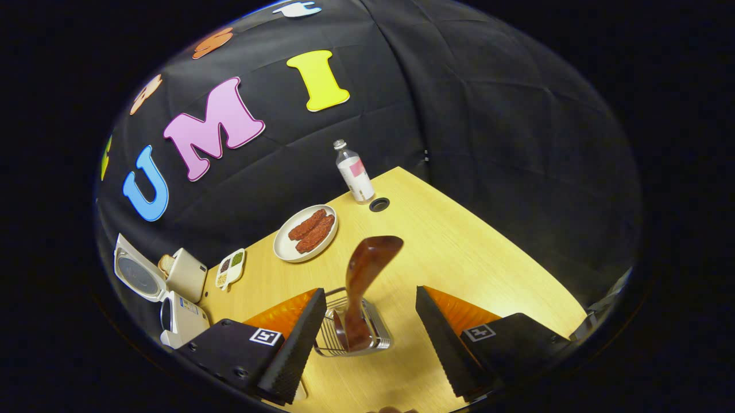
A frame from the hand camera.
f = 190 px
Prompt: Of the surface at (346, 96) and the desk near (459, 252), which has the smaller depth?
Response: Closer: the desk near (459, 252)

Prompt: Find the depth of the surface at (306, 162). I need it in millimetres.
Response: The camera is 635 mm from the surface at (306, 162).

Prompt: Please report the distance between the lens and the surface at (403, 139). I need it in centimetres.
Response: That's 77.6 cm.

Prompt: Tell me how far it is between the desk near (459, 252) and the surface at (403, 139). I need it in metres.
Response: It comes to 0.664 m.

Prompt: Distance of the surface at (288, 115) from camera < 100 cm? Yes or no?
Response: Yes

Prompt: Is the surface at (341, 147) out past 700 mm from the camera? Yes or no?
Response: No

